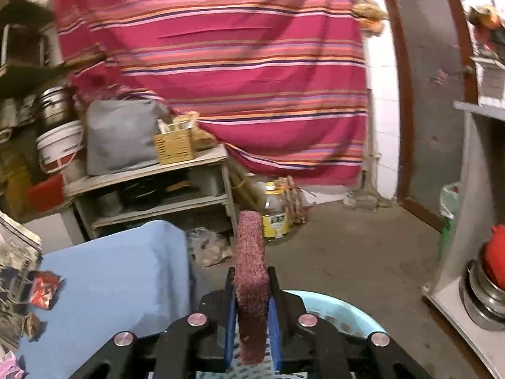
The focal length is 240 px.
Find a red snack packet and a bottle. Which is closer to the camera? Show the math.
Red snack packet: pixel (48, 283), depth: about 34.0 cm
Bottle: pixel (275, 220), depth: about 125.0 cm
Compare the depths: 34.0 < 125.0
Answer: red snack packet
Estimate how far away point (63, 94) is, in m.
0.851
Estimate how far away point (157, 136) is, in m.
0.907
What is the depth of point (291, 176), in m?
1.464
